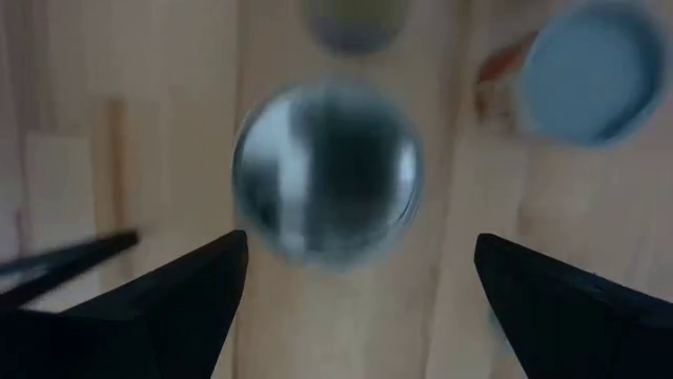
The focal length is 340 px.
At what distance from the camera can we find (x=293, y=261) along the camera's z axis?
229 mm

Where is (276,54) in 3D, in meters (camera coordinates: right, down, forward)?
(-0.038, -0.084, 0.206)

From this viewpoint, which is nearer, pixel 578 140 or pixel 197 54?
pixel 578 140

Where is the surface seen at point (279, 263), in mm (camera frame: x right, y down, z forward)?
(-40, 48, 229)

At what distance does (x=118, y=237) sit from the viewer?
221mm

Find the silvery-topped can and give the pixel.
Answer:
[328, 174]

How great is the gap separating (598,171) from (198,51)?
26.3 cm

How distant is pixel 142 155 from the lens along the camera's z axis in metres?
0.22

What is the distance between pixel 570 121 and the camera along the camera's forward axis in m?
0.16

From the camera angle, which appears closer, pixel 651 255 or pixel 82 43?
pixel 82 43

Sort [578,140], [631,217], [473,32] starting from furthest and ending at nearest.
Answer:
1. [631,217]
2. [473,32]
3. [578,140]

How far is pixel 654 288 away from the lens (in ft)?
0.76

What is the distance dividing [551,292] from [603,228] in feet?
0.64

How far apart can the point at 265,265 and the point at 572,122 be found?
0.634 feet

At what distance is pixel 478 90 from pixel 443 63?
0.03m

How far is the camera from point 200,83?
20.9 cm

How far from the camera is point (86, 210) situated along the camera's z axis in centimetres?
22.3

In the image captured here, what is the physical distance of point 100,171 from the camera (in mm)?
218
